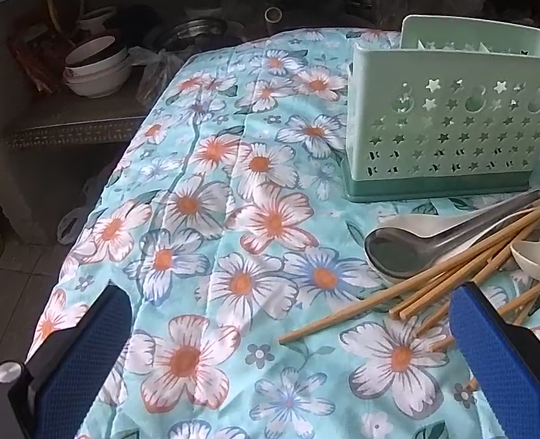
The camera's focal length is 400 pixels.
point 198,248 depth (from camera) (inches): 12.1
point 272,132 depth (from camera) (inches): 15.3
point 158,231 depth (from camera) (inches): 12.4
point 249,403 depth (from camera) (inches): 8.7
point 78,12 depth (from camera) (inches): 38.8
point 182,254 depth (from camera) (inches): 11.8
